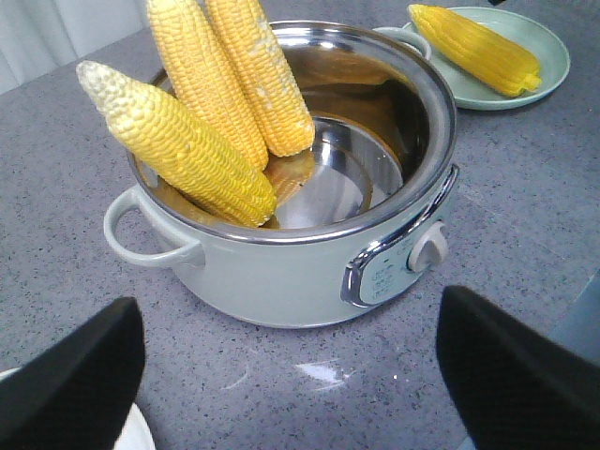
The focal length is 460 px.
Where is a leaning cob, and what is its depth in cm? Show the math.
Location: (179, 144)
Edges: (152, 168), (195, 115)
Size in pixels = sqrt((195 - 152)^2 + (168 - 115)^2) = 68 px
Actual size: about 4.2 cm
Depth = focal length * actual size / size in pixels = 460 * 4.2 / 68 = 28.4 cm
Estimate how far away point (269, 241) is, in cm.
26.9
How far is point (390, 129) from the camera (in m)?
0.41
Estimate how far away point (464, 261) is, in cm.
40.6
